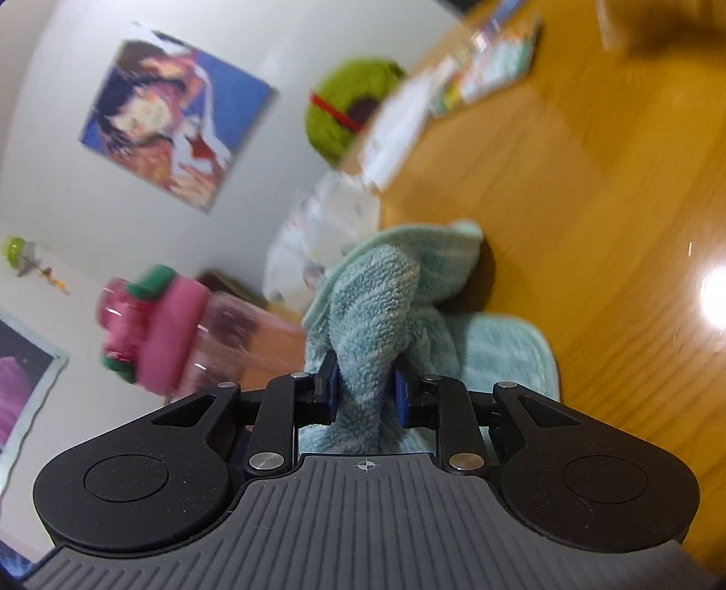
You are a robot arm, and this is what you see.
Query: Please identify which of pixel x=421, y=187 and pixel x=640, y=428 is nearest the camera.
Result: Pixel x=640, y=428.
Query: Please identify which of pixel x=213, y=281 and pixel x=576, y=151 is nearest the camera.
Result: Pixel x=576, y=151.
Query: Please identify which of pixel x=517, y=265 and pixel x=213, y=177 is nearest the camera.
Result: Pixel x=517, y=265.
